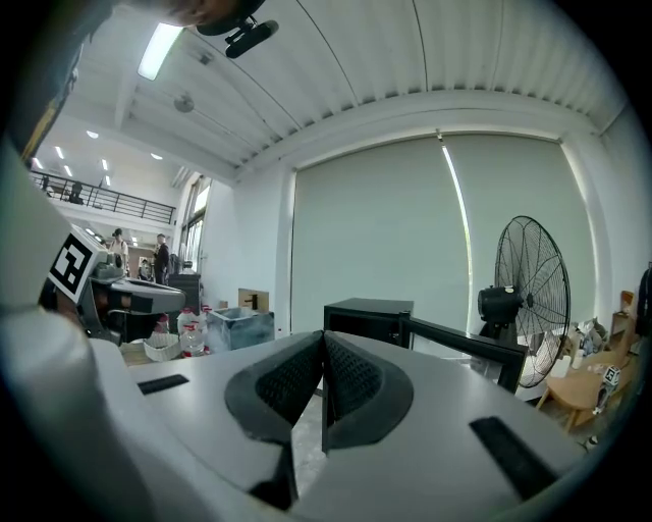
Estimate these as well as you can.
- How far apart are the surface at (367, 215) and the surface at (422, 267) in real space, point to point?
- 0.68 meters.
- Camera distance of the surface at (339, 267)?
- 1.49 meters.
- Give the 3D distance separating the surface at (347, 186) and the surface at (463, 235).
- 1.18 meters.
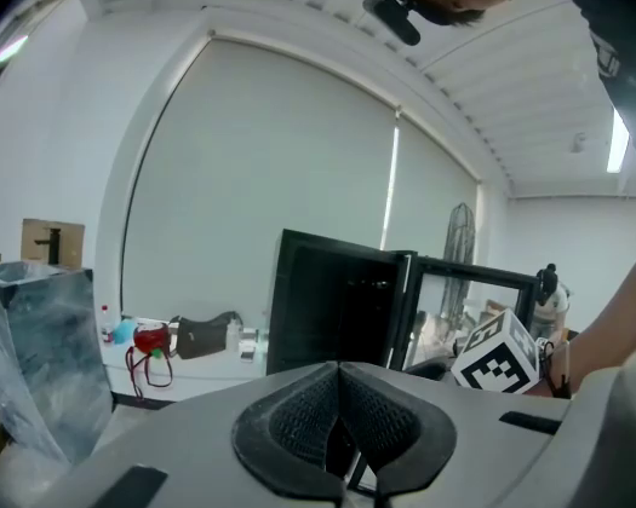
- How far apart are the surface at (240, 347) and the surface at (196, 173) in real space, point to point?
- 1.06 meters.
- Camera distance of the surface at (201, 140)?
- 0.95 meters.
- Give the 3D distance separating the surface at (407, 207) and the surface at (224, 144).
- 1.50 meters.
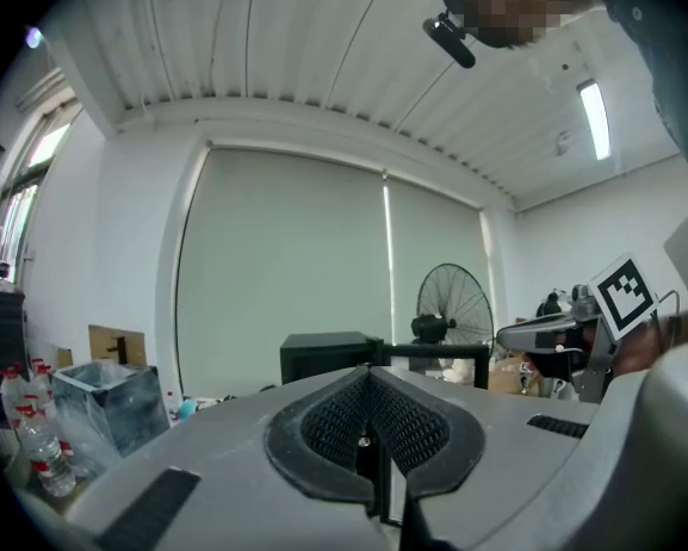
- How far apart are the surface at (326, 327) and the surface at (398, 317) in real space, point to point?
- 0.67 meters.
- Camera distance of the surface at (266, 268)?
- 1.32 meters.
- Give the 3D distance separating the surface at (266, 268) and the surface at (513, 334).
- 1.41 meters.
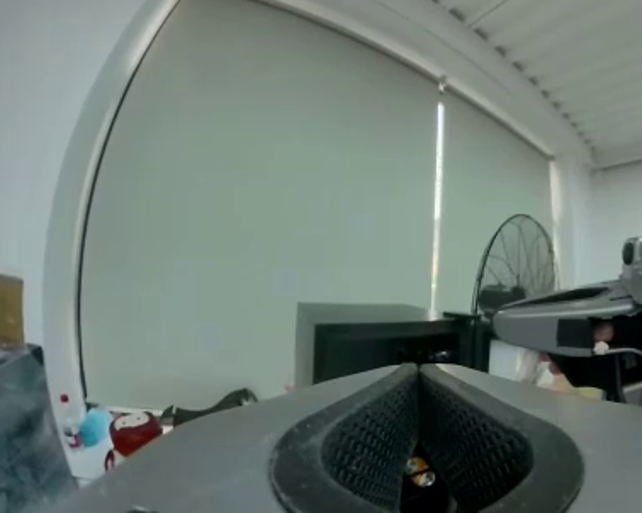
- How far apart are the surface at (450, 101) and the surface at (321, 260) in real space, point to point?
- 1.50 meters.
- Camera distance of the surface at (274, 50)?
- 1.18 meters.
- Give the 3D distance separating the surface at (274, 50) and the surface at (197, 355).
- 1.49 meters.
